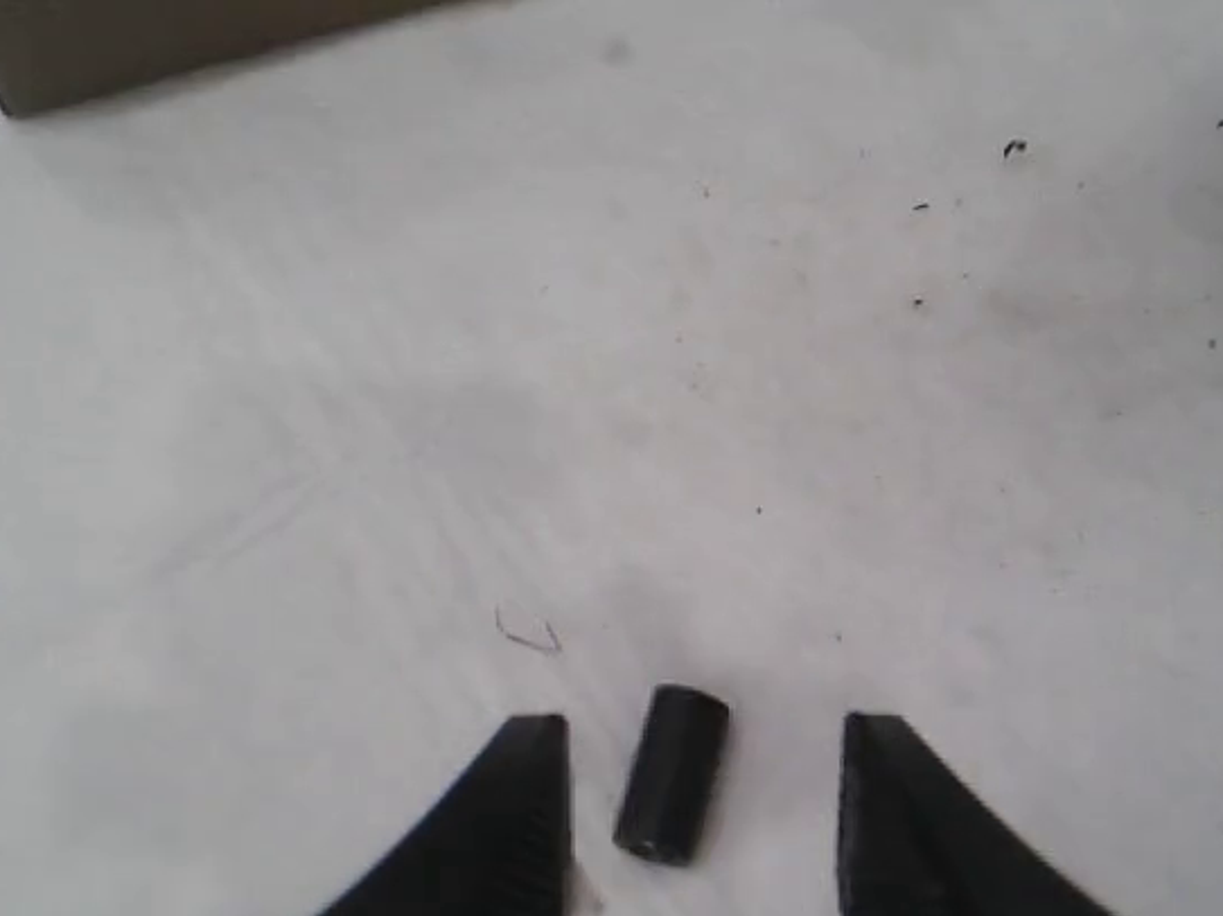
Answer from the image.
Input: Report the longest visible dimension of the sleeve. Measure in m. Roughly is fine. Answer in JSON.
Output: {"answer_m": 0.04}
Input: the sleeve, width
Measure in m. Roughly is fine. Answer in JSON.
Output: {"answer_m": 0.02}
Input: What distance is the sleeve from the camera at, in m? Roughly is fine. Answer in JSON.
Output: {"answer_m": 0.23}
